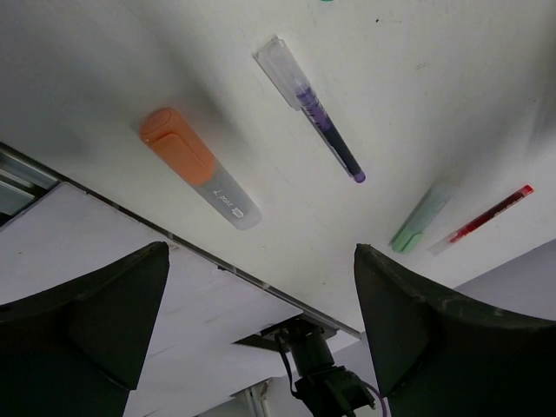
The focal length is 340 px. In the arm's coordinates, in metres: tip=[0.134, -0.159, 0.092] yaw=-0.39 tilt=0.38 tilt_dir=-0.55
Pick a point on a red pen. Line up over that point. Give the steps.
Red pen: at (522, 193)
Where the gripper would land: (211, 134)
Offset right in the picture: about 0.355 m
Offset up in the picture: about -0.189 m
Picture right, in the arm's axes = (cos(yaw), sin(yaw)) = (cos(-0.39), sin(-0.39)) = (0.925, -0.380)
Picture up, in the arm's axes = (-sin(yaw), cos(yaw)) = (0.380, 0.925)
Move = offset right * picture right + offset up * picture up = 0.355 * (0.925, -0.380) + (-0.189) * (0.380, 0.925) = (0.257, -0.310) m
Target = tip + move = (0.134, -0.159) + (0.257, -0.310) = (0.391, -0.469) m
Distance to move = sqrt(0.257^2 + (-0.310)^2) = 0.403 m
Lined up to begin with (within 0.02 m)? 0.403 >= 0.02, so no
